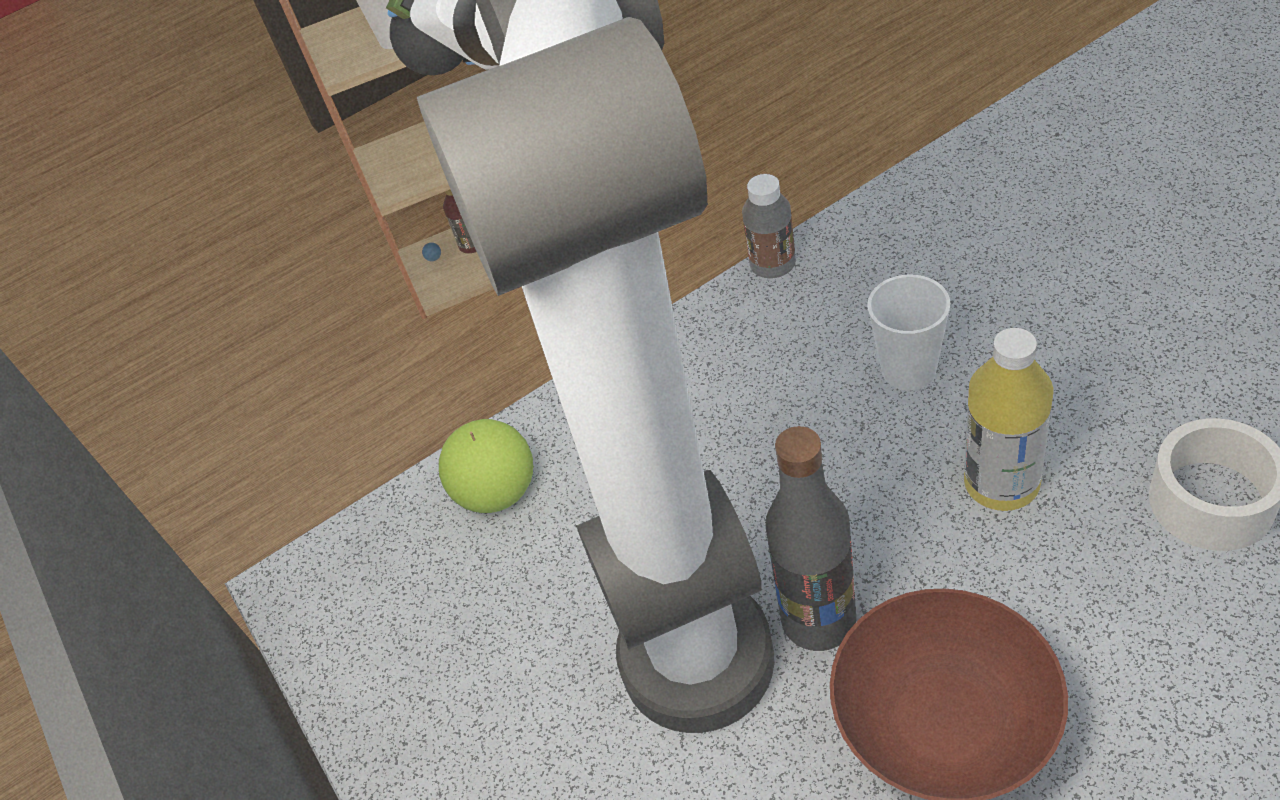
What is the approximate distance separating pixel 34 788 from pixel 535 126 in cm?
188.3

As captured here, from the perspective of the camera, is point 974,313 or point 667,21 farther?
point 667,21

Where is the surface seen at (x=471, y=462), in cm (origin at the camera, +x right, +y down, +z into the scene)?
(-14.4, 5.3, 104.9)

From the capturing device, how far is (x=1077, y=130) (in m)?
1.288

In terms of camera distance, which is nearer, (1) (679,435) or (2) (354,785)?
(1) (679,435)

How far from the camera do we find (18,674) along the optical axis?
2.112 metres

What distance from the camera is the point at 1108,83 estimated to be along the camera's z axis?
1.327 meters

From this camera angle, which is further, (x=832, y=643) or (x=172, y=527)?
(x=172, y=527)

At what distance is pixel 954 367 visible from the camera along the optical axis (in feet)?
3.667

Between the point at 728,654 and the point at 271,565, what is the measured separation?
1.453 feet

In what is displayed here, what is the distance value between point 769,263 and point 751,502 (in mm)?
271

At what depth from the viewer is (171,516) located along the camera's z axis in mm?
2279

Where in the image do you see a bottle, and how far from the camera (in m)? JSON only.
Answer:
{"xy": [1007, 424], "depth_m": 0.927}

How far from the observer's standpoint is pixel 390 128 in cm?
293.3

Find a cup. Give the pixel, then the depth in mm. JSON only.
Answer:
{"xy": [909, 312], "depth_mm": 1104}

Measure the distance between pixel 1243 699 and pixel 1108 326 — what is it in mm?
367

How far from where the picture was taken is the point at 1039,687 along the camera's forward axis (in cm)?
88.5

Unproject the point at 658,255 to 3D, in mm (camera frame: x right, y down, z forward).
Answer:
(9, -69, 590)

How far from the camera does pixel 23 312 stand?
2.731m
